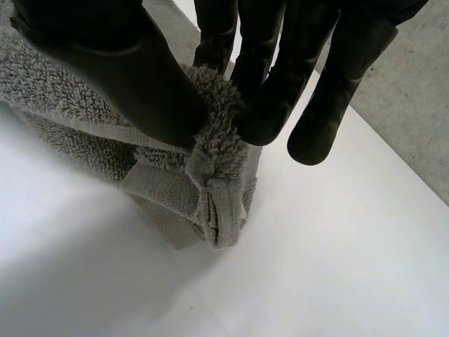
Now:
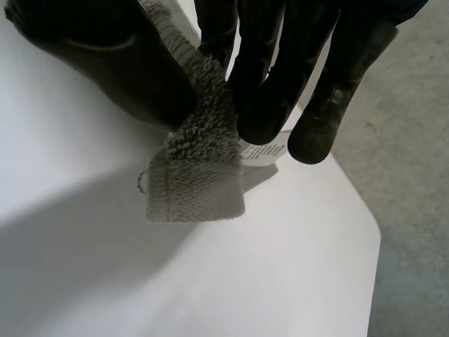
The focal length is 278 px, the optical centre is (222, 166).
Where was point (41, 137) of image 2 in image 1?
[81, 207]
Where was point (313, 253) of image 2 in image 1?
[439, 318]
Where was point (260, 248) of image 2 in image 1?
[373, 324]
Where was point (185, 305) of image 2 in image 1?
out of view
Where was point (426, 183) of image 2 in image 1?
out of view
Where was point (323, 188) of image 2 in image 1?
[421, 220]
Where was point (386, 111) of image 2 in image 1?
out of view
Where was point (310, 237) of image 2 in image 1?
[427, 294]
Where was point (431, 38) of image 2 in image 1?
out of view
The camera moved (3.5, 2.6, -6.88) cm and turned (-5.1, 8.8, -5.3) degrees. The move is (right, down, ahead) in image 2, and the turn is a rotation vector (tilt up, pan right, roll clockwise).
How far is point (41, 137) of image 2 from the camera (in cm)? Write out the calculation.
Same point in image 1: (81, 207)
Lens distortion: small
Corrected for the turn = (81, 207) rotated by (5.1, -8.8, 5.3) degrees = (21, 168)
Shift in y = 168 - 137 = 31 px
Pixels from centre = 168 - 166 = 2 px
Depth = (focal length * move down - pixels from centre * move ahead) / shift = (278 * 2.6 - 2 * (-6.88)) / 31 = (722.8 - (-13.76)) / 31 = 736.56 / 31 = 23.8 cm
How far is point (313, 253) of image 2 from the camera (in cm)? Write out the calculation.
Same point in image 1: (439, 318)
Lens distortion: small
Corrected for the turn = (439, 318) rotated by (5.1, -8.8, 5.3) degrees = (359, 290)
Shift in x = 359 - 313 = 46 px
Pixels from centre = 359 - 222 = 137 px
Depth = (focal length * move right - pixels from centre * move ahead) / shift = (278 * 3.5 - 137 * (-6.88)) / 46 = (973 - (-942.56)) / 46 = 1915.56 / 46 = 41.6 cm
